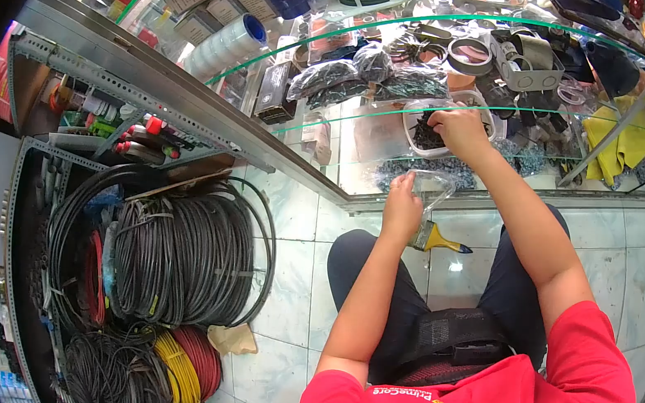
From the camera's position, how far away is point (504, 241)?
14.06 inches

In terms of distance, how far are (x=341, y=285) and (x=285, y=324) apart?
582 mm

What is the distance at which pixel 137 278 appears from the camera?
2.279 ft

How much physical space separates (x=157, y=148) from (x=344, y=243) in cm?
105.3

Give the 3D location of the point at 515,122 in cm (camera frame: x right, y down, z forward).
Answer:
(49.5, -22.3, 49.9)

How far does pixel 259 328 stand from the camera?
956 mm

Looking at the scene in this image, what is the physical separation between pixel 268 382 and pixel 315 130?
103.3cm

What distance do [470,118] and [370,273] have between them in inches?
11.69

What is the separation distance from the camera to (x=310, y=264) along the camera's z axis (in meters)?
0.926

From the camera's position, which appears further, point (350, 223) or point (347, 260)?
point (350, 223)

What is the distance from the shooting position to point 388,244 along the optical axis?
0.368 meters

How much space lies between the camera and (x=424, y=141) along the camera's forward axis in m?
0.461

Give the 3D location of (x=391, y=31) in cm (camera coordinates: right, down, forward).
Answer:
(10.4, -28.3, 33.9)

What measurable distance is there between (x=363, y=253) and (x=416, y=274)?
1.233ft

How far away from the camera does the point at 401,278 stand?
1.400ft

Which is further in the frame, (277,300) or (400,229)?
(277,300)

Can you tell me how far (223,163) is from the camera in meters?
1.223

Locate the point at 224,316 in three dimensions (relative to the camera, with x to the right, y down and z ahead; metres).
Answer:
(-0.444, 0.491, 0.978)

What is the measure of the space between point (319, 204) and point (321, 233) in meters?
0.111

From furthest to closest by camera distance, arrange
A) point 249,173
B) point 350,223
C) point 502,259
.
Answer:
point 249,173, point 350,223, point 502,259

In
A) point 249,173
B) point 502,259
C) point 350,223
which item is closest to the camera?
point 502,259

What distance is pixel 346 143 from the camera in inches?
31.25
